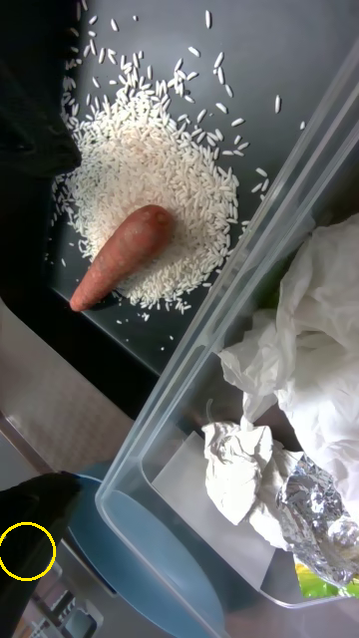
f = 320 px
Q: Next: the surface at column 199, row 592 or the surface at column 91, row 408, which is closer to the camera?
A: It's the surface at column 199, row 592.
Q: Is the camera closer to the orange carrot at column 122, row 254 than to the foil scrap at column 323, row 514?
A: no
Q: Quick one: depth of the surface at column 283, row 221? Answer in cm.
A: I'd estimate 15.5cm.
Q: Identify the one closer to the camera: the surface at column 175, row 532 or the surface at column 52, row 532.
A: The surface at column 52, row 532, I think.
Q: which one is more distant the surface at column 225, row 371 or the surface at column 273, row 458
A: Probably the surface at column 273, row 458.
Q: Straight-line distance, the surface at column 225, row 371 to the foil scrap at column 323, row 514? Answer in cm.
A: I get 7.8cm.
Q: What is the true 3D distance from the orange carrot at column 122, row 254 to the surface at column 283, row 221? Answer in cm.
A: My estimate is 9.2cm.
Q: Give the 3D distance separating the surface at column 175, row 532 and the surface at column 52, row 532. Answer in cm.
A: Around 21.8cm, point to point.
